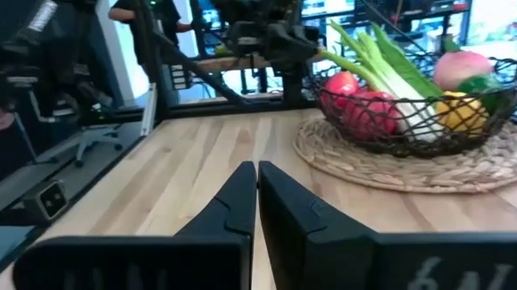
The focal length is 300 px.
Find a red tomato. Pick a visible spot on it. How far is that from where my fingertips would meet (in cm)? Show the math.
Where the fingertips would meet: at (264, 181), depth ~ 10.9 cm
Red tomato: at (370, 115), depth ~ 41.5 cm
Ahead = object depth - fingertip depth = 41.5 - 10.9 = 30.6 cm
Right of the fingertips ~ 17.9 cm
Down from the fingertips ~ -4.1 cm
Straight-line distance = sqrt(ahead**2 + right**2 + down**2) = sqrt(30.6**2 + 17.9**2 + (-4.1)**2) = 35.7 cm
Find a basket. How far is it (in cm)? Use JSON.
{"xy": [446, 124], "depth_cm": 37.6}
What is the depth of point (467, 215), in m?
0.33
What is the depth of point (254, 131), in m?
0.64
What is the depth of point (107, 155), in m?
0.60
